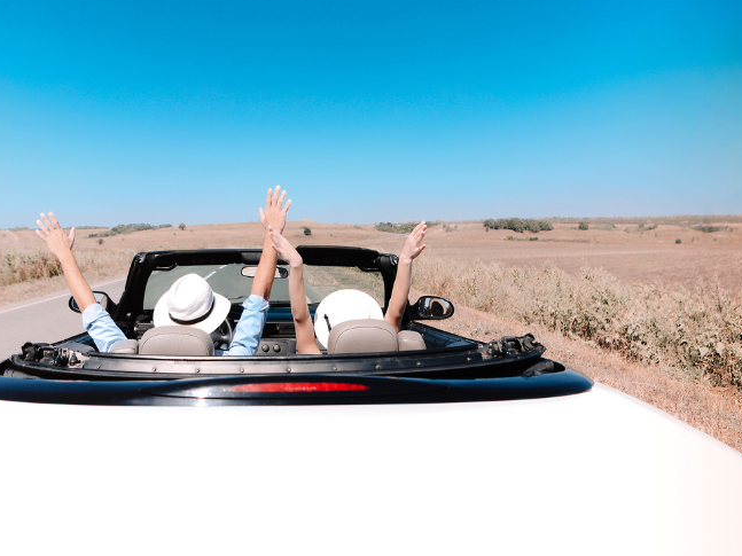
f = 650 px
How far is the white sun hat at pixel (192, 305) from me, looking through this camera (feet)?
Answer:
about 7.8ft
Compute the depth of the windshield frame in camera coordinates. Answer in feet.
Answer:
about 11.5ft
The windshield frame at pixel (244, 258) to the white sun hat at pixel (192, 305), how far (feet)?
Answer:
about 3.7ft
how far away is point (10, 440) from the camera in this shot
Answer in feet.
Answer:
about 4.3ft
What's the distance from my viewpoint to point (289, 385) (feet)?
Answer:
about 4.7ft
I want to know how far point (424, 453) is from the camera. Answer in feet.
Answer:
about 4.2ft
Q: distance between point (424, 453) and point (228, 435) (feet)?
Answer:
about 1.3ft
